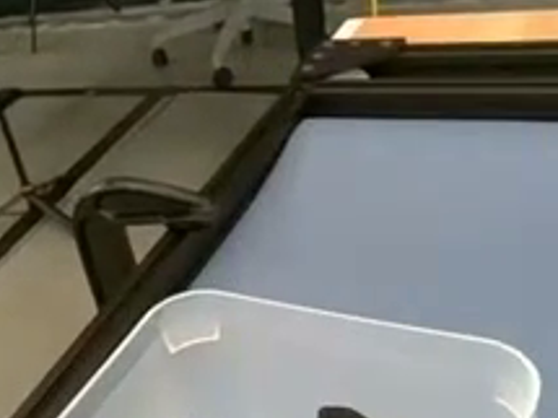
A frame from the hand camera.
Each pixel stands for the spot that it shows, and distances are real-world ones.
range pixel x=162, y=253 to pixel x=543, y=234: 6.9 in.
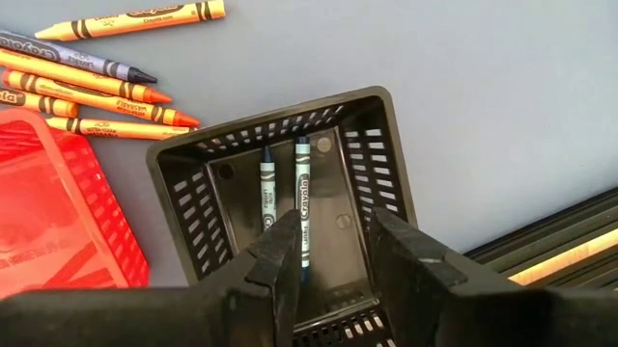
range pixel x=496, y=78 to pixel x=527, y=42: 1.2 in.
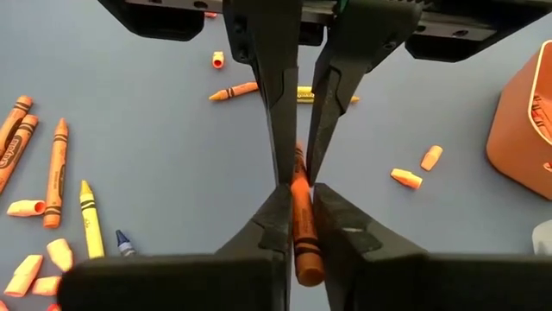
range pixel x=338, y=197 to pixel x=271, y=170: 5.8 in.
